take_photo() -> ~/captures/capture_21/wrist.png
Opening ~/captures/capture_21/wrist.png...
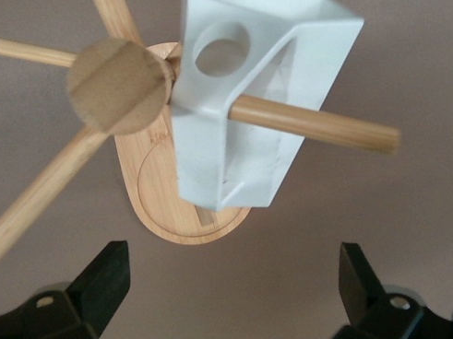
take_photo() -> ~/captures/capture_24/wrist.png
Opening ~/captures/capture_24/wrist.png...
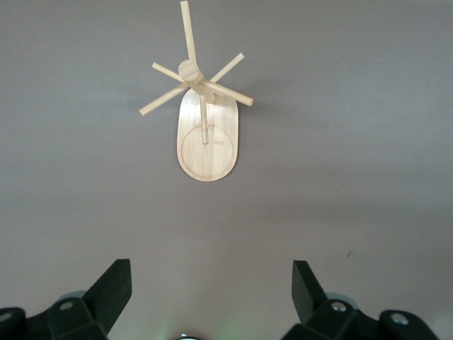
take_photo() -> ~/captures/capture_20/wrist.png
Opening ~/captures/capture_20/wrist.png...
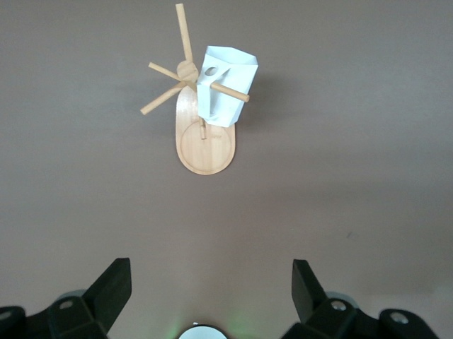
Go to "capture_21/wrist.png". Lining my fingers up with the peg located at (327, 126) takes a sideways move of 3.3 centimeters right.
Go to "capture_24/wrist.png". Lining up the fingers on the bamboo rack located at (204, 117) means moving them 3.1 centimeters left and 12.9 centimeters up.
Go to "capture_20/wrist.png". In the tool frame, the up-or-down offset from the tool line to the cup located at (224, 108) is 13.6 centimeters up.
